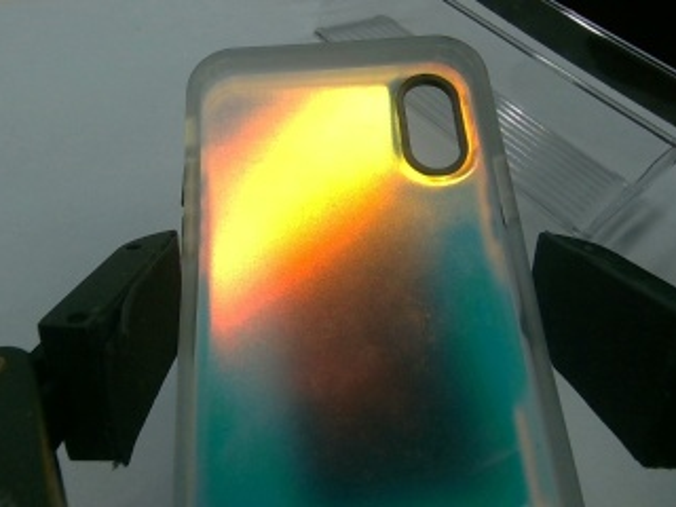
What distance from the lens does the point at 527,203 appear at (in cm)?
29.3

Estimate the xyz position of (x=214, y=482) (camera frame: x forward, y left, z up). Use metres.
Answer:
(0.074, 0.020, -0.038)

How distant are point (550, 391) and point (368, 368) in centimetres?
3.2

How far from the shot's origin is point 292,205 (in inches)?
3.54

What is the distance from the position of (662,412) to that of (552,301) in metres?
0.027

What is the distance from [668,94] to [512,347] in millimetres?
307

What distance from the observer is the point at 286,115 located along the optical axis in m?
0.095

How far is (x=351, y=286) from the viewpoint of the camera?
3.37 inches

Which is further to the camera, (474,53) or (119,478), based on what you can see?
(119,478)

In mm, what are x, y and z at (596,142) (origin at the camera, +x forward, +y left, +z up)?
(303, -165, 71)

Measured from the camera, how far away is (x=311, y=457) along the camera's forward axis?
0.250ft

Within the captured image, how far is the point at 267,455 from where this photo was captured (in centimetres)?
7.6

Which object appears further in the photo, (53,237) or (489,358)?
(53,237)

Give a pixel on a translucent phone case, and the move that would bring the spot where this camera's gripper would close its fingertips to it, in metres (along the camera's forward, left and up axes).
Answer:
[358, 307], offset (-0.027, -0.001, -0.008)

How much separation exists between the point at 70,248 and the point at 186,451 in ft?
0.469

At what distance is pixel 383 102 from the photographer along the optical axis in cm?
9.7

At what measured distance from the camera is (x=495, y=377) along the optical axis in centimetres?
8.1

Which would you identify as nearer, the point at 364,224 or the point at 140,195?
the point at 364,224
